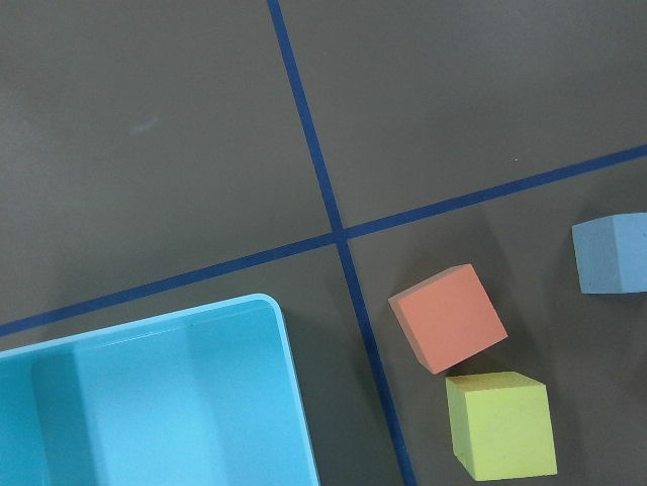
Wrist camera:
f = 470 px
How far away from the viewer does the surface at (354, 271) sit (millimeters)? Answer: About 409 mm.
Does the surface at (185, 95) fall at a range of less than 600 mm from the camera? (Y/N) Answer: Y
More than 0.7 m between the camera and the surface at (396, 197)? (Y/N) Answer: N
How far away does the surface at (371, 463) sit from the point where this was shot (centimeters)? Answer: Around 39.6 cm.
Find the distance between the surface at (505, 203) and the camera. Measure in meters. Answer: 0.413 m.
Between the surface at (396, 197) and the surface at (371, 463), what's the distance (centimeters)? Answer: ~22.8 cm
